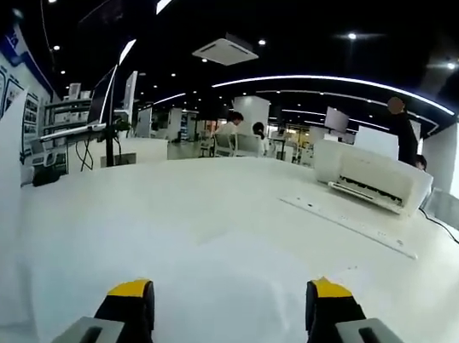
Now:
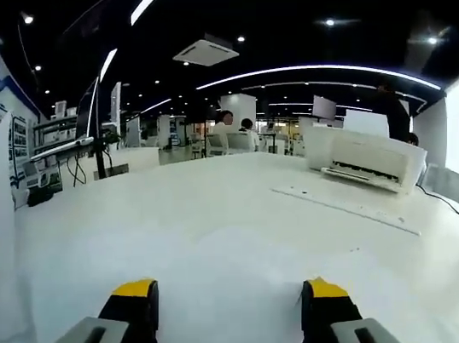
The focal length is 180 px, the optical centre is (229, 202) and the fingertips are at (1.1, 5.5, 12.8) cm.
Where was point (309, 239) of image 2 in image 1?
[310, 252]
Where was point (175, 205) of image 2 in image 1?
[183, 204]
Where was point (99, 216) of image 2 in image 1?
[105, 206]
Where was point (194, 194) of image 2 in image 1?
[202, 194]
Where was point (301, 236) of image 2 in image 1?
[303, 248]
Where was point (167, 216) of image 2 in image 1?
[175, 214]
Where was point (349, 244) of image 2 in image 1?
[347, 261]
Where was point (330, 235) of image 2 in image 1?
[331, 250]
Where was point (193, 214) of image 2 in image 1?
[200, 214]
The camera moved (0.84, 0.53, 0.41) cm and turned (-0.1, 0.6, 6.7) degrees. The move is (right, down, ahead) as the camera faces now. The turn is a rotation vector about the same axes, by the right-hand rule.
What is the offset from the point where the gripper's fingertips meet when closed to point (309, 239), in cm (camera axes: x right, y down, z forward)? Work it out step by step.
Same point in image 1: (310, 252)
Lens distortion: too large to triangulate
Estimated depth ≈ 17.8 cm
Right of the camera ≈ 8.6 cm
Down from the camera ≈ 4.0 cm
Offset = (right, down, depth) - fingertips = (8.6, 4.0, 17.8) - (1.1, 5.5, 12.8) = (7.5, -1.5, 5.0) cm
Between the fingers? no
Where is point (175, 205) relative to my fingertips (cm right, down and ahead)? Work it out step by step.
Same point in image 1: (183, 204)
Lens distortion: small
With the camera's turn undone = (183, 204) rotated by (0.1, -0.6, -6.7) degrees = (182, 209)
Parallax in x = 182 - 175 = 7 px, too small to triangulate
Estimated depth ≈ 27.1 cm
Right of the camera ≈ -8.4 cm
Down from the camera ≈ 0.4 cm
Offset = (right, down, depth) - fingertips = (-8.4, 0.4, 27.1) - (1.1, 5.5, 12.8) = (-9.5, -5.1, 14.3) cm
Between the fingers? no
